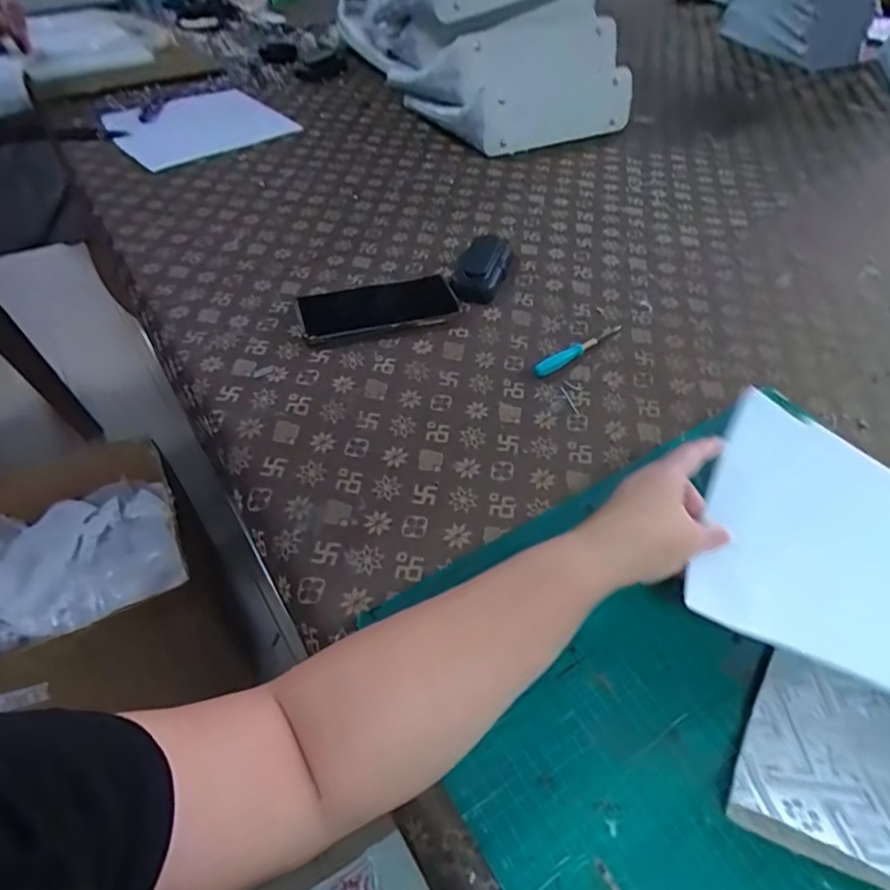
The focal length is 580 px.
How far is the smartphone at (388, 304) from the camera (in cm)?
61.3
